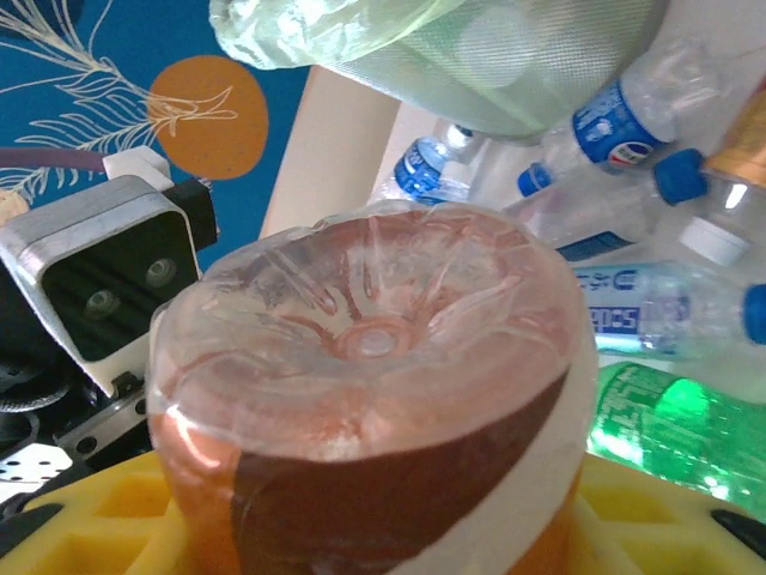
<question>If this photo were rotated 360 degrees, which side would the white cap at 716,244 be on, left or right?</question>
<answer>right</answer>
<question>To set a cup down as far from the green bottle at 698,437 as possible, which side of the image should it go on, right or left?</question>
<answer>left</answer>
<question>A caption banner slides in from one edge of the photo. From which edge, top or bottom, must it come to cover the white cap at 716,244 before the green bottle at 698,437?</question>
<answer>top</answer>
